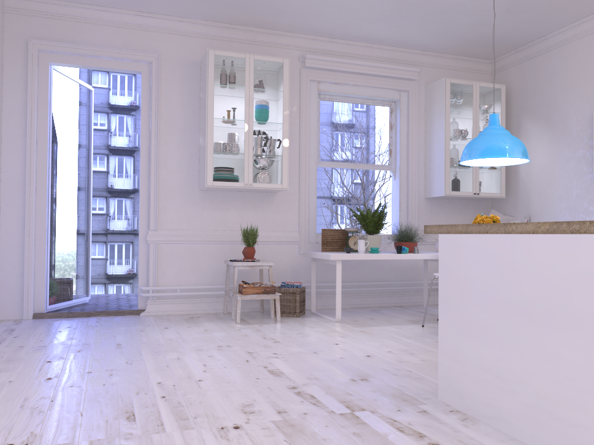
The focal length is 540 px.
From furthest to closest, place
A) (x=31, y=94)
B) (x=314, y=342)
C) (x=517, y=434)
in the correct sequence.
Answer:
(x=31, y=94), (x=314, y=342), (x=517, y=434)

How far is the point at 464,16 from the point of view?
5.30 m

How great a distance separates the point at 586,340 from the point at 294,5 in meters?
4.19

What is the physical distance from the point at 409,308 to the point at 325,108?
2.40 meters

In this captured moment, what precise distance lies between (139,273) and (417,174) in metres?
3.26

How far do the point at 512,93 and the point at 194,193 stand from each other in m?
3.84

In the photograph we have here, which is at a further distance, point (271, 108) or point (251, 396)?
point (271, 108)

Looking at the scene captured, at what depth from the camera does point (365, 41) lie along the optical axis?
6.01 meters

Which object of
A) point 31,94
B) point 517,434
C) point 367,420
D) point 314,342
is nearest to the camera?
point 517,434

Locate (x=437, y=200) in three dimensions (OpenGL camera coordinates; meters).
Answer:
(1.66, 0.26, -6.39)

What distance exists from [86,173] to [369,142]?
3192 millimetres

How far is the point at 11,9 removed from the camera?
4947mm

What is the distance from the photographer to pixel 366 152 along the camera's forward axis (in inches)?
247

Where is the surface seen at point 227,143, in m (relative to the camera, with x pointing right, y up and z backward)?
(-0.66, 0.75, -5.18)

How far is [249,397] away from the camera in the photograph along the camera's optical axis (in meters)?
2.62

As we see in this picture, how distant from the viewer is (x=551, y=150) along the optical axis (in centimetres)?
576

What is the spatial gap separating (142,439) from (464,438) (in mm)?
1243

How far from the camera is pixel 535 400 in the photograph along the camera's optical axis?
201 centimetres

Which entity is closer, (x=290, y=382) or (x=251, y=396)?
(x=251, y=396)

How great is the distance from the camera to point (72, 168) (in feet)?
18.7

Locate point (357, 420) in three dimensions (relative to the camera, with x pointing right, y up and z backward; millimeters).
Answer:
(258, -842, -2307)

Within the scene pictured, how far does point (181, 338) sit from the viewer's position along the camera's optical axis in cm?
410

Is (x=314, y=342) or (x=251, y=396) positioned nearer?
(x=251, y=396)
